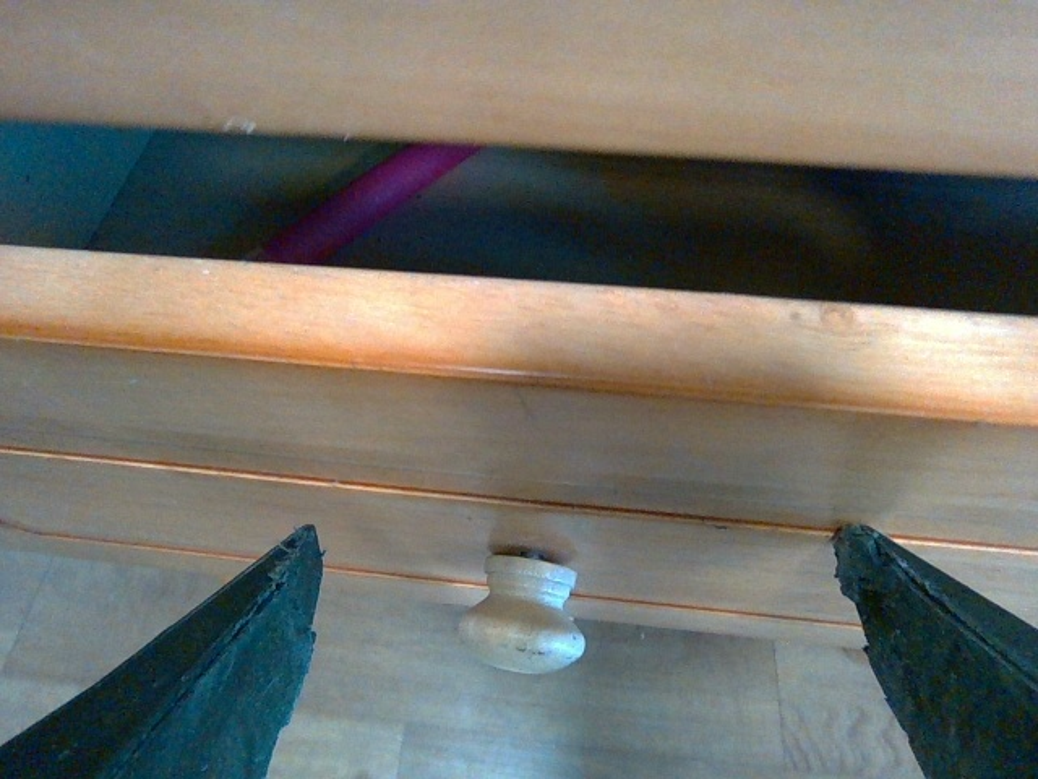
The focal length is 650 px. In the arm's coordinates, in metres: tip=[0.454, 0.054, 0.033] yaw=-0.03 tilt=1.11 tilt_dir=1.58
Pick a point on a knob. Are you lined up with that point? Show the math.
Knob: pixel (521, 614)
Spot straight below the gripper: (570, 542)
Error right in the image ≈ -0.009 m
Error up in the image ≈ -0.005 m
Image right, in the arm's axes = (cos(yaw), sin(yaw)) = (cos(-0.03), sin(-0.03)) = (1.000, -0.030)
Image up, in the arm's axes = (-sin(yaw), cos(yaw)) = (0.030, 1.000)
Move = error right × image right + error up × image up = -0.009 × (1.000, -0.030) + (-0.005) × (0.030, 1.000) = (-0.009, -0.005) m
Target = tip + move = (0.454, 0.054) + (-0.009, -0.005) = (0.445, 0.049) m
Length of the move = √((-0.009)² + (-0.005)²) = 0.010 m
Lined up (within 0.02 m)? 0.010 < 0.02, so yes
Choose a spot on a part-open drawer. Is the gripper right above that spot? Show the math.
Part-open drawer: pixel (519, 341)
Spot straight below the gripper: (570, 542)
Error right in the image ≈ -0.005 m
Error up in the image ≈ 0.007 m
Image right, in the arm's axes = (cos(yaw), sin(yaw)) = (cos(-0.03), sin(-0.03)) = (1.000, -0.030)
Image up, in the arm's axes = (-sin(yaw), cos(yaw)) = (0.030, 1.000)
Move = error right × image right + error up × image up = -0.005 × (1.000, -0.030) + 0.007 × (0.030, 1.000) = (-0.005, 0.007) m
Target = tip + move = (0.454, 0.054) + (-0.005, 0.007) = (0.449, 0.061) m
Length of the move = √((-0.005)² + 0.007²) = 0.009 m
Lined up (within 0.02 m)? 0.009 < 0.02, so yes
